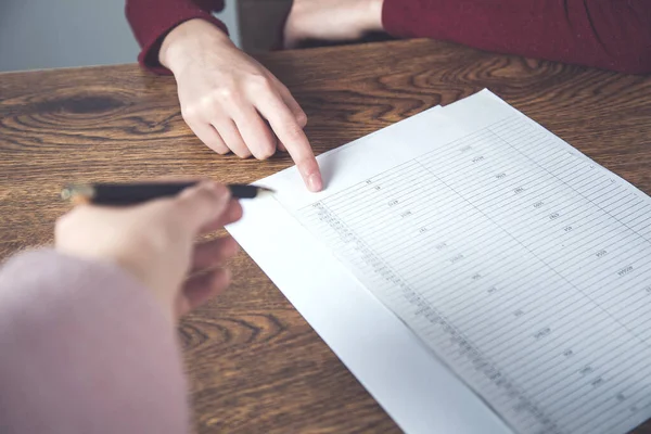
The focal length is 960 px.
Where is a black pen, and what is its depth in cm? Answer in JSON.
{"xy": [143, 192], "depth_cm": 61.4}
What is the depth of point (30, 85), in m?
0.901
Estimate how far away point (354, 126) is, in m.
0.856
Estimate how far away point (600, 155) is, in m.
0.824
